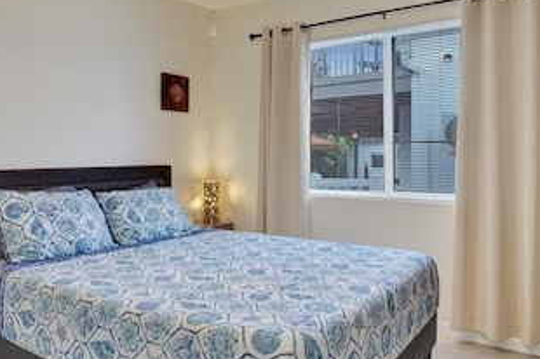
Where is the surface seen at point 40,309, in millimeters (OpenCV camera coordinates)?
(-1024, 577, 2136)

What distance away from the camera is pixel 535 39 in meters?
2.84

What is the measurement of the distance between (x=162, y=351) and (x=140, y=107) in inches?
99.8

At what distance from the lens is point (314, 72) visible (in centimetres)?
403

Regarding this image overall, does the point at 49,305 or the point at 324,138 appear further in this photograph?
the point at 324,138

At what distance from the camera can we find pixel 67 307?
2.03 meters

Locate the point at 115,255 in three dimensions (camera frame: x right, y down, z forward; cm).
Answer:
(-88, 43, 271)

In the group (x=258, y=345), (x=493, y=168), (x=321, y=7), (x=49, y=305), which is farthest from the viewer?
(x=321, y=7)

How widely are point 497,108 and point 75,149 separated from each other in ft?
9.38

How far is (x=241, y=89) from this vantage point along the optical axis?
4.28 meters

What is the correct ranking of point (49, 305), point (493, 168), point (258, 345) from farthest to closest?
point (493, 168) → point (49, 305) → point (258, 345)

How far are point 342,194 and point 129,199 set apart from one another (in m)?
1.65

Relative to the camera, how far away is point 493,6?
2976 millimetres

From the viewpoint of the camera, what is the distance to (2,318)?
2331 mm

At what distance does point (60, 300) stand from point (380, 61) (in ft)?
9.15

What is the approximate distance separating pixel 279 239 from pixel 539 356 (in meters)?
1.78

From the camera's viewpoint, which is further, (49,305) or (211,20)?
(211,20)

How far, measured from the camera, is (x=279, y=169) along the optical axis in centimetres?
397

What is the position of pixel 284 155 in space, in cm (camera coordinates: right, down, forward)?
(12, -20, 394)

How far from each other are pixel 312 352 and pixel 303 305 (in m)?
0.33

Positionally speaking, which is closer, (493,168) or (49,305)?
(49,305)

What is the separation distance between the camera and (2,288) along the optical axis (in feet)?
7.72

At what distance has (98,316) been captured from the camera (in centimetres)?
190
